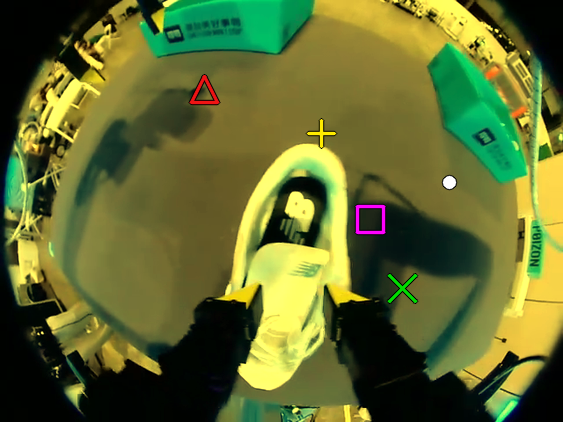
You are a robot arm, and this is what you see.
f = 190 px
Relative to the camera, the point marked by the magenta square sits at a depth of 0.249 m.
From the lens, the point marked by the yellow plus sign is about 0.256 m away.
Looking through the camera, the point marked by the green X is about 0.244 m away.
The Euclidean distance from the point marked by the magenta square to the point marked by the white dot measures 0.227 m.
